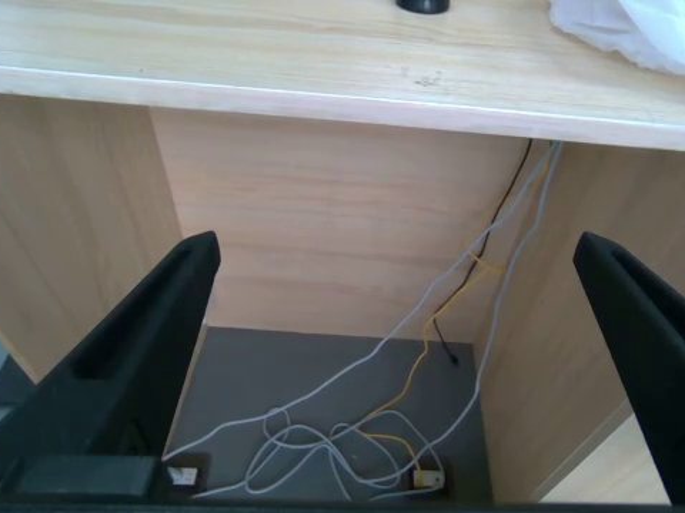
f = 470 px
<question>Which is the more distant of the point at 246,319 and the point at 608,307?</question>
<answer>the point at 246,319</answer>
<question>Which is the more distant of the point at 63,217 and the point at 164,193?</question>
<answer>the point at 164,193</answer>
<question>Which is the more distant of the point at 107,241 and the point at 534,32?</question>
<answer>the point at 107,241</answer>
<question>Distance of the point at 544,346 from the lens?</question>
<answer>85 centimetres</answer>
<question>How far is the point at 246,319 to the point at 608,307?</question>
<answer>123 centimetres</answer>
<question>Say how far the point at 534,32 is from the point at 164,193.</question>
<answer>76 centimetres</answer>
